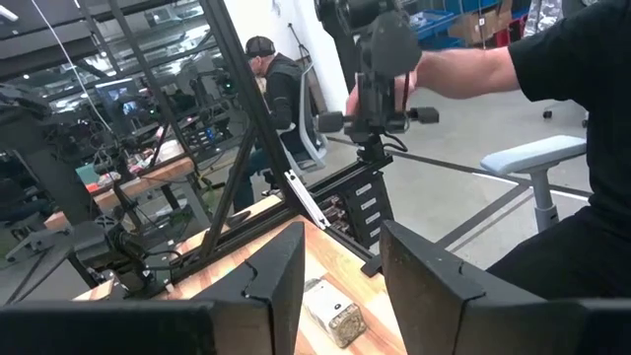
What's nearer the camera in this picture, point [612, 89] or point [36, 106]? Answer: Point [612, 89].
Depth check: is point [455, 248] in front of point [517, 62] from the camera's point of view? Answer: No.
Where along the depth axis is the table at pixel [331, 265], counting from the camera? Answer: 53.7 centimeters.
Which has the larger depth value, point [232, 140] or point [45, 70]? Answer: Point [45, 70].
